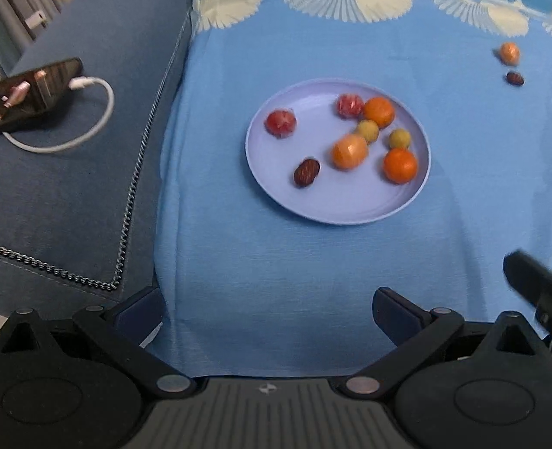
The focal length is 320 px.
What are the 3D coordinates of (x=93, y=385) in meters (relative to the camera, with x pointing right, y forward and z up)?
(-0.038, 0.054, -0.034)

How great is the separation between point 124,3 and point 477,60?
54.2 centimetres

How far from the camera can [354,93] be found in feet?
1.195

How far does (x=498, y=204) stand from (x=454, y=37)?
1.108 feet

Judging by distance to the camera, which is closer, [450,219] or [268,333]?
[268,333]

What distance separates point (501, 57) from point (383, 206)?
39.1 centimetres

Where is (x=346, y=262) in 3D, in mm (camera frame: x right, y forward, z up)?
(65, 292, -35)

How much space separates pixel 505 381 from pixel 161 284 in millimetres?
280

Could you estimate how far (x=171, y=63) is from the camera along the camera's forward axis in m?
0.403

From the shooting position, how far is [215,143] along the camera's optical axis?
364 millimetres

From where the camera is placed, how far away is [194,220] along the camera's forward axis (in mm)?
320

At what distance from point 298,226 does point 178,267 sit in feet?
0.401

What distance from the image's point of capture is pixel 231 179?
341 millimetres

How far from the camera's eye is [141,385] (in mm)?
60

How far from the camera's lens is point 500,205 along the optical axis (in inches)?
11.68

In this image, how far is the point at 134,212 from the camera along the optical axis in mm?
287

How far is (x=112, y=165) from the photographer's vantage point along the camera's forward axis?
0.266 meters

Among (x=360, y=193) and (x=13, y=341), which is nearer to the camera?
(x=13, y=341)

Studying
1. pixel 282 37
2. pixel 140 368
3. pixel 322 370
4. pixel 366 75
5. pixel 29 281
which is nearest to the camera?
pixel 140 368

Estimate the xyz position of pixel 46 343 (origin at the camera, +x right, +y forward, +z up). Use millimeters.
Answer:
(-61, 66, -32)

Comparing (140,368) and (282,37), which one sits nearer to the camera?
(140,368)

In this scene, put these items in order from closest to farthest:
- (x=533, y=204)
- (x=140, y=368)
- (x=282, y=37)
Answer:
(x=140, y=368)
(x=533, y=204)
(x=282, y=37)

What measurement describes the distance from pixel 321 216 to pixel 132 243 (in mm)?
180
